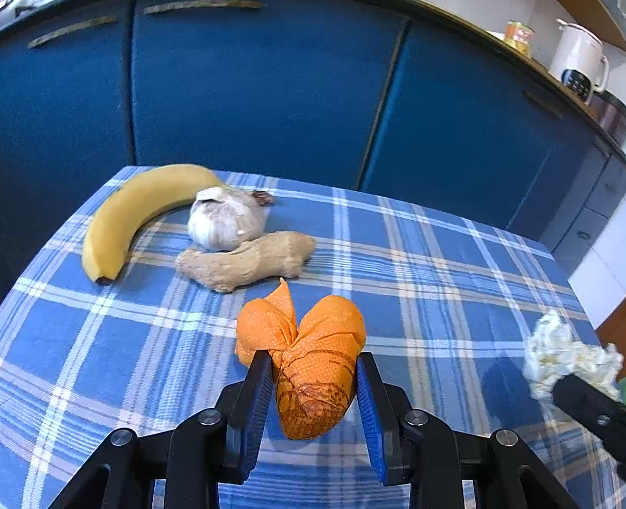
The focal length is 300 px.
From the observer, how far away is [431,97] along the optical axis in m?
0.427

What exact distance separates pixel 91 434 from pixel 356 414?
13.8cm

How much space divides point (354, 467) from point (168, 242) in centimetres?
19.3

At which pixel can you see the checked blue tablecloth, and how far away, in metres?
(446, 279), 0.227 metres

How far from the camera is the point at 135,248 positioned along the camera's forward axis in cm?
19.9

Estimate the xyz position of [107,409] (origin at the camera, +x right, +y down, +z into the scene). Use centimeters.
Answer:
(-10.5, 7.5, 11.1)

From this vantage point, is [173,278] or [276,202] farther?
[276,202]

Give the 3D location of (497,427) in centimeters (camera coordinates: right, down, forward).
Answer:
(11.3, 10.2, 13.5)

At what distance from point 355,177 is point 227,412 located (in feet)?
1.573

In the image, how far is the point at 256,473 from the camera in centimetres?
10.7

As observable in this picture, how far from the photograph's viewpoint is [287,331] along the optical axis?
119 mm

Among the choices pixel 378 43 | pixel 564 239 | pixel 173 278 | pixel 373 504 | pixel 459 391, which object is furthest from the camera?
pixel 564 239

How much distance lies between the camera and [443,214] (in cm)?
31.6

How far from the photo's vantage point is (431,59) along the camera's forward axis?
1.246 ft

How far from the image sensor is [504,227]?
2.277 ft

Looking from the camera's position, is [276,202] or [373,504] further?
[276,202]

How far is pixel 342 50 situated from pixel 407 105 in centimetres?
14.2

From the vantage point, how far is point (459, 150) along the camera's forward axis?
0.507 metres

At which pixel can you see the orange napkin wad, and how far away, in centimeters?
(311, 368), 10.1 centimeters
